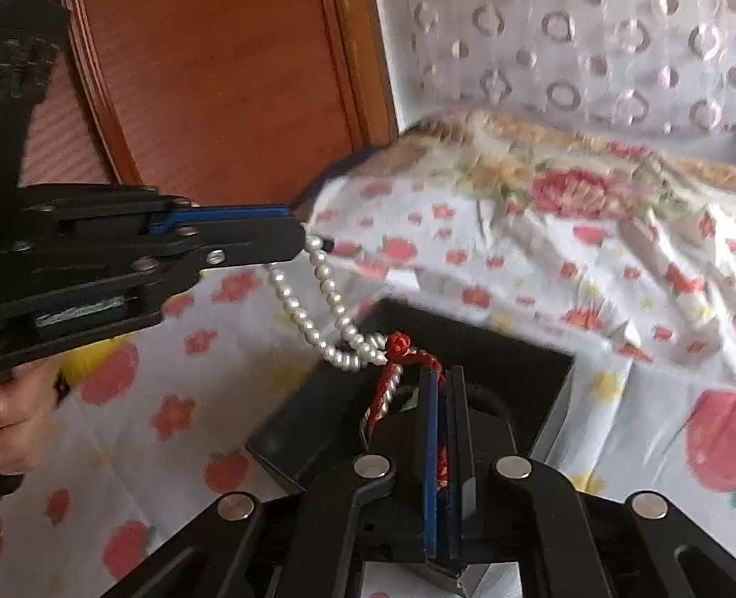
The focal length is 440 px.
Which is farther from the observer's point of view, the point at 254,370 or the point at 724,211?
the point at 724,211

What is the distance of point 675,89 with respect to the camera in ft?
4.258

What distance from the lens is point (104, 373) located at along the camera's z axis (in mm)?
374

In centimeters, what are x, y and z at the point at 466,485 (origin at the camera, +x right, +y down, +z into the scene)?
(1.7, 3.5, 7.5)

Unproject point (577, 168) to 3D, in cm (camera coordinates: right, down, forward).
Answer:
(52.4, -33.1, 97.4)

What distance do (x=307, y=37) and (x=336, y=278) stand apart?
914 mm

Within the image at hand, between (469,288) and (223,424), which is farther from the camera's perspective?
(469,288)

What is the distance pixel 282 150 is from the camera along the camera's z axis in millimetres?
1064

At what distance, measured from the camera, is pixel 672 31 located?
45.13 inches

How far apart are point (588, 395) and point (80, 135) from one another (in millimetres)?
907

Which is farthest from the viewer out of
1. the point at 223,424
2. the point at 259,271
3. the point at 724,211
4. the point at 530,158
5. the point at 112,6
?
the point at 530,158

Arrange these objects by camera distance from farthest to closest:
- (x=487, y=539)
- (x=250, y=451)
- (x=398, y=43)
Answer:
(x=398, y=43), (x=250, y=451), (x=487, y=539)

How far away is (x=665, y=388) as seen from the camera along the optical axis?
22.5 cm

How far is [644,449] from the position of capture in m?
0.202

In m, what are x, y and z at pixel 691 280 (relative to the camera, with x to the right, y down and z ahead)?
(0.548, -0.025, 0.591)

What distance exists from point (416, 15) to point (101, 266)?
2166 millimetres

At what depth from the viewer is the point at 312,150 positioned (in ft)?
3.771

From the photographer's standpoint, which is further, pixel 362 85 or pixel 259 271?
pixel 362 85

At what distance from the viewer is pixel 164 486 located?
0.265 metres

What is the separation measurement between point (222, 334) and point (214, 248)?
244 millimetres

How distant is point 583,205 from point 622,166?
0.813 feet

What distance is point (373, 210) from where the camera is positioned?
930 millimetres

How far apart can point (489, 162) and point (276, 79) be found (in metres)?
0.588
